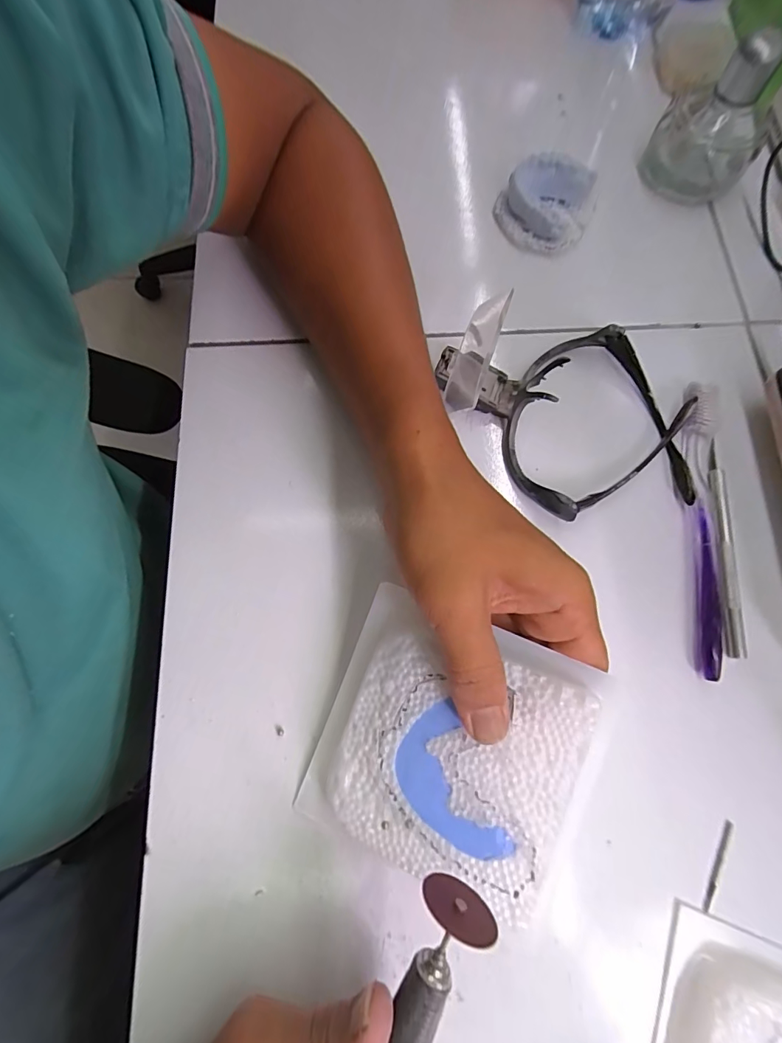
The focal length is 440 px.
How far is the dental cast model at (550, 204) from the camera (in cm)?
33.4
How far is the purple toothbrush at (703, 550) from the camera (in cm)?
26.9
